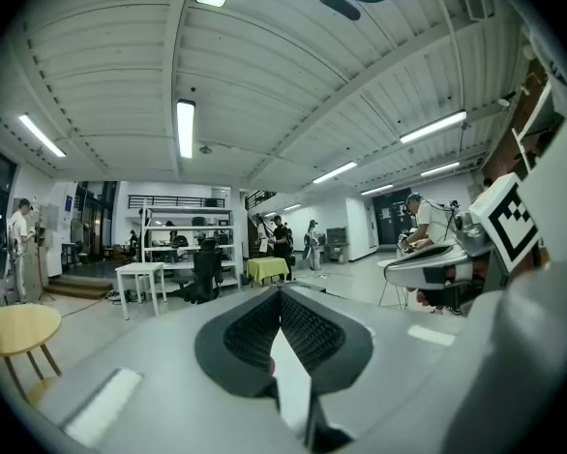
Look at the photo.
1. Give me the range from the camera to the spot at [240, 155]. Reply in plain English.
282 centimetres or so.
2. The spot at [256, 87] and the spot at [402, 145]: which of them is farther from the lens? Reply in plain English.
The spot at [402, 145] is more distant.
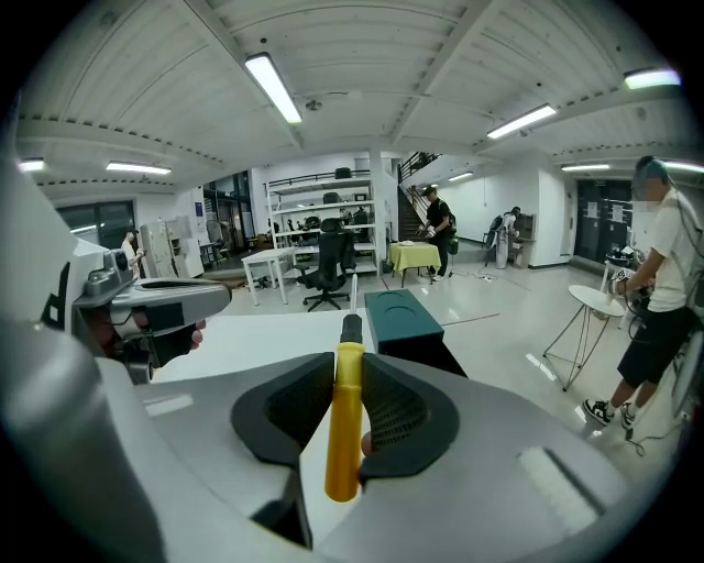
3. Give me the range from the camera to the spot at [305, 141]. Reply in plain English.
279 centimetres or so.
